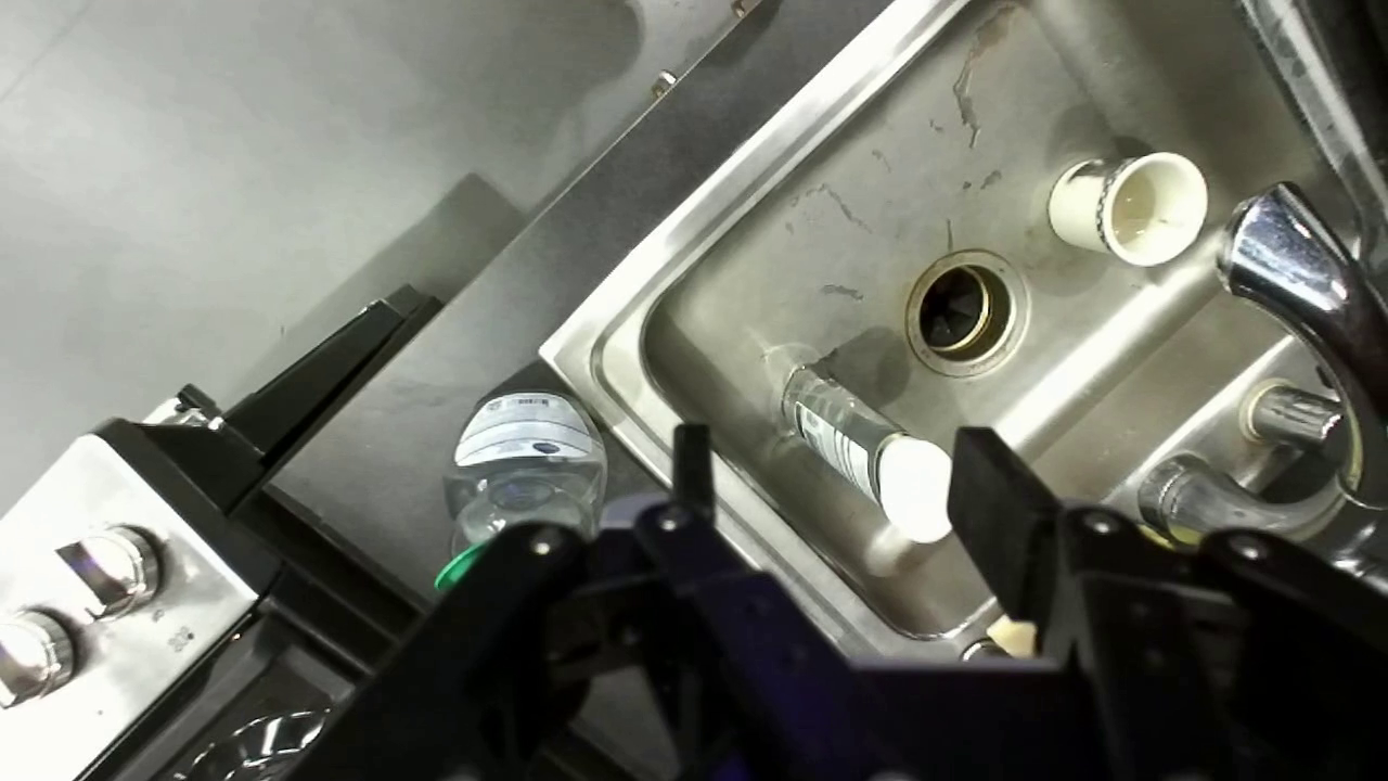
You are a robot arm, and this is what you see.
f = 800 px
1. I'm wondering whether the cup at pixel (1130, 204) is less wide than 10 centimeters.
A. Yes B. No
A
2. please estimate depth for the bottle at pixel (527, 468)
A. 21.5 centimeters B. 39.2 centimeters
B
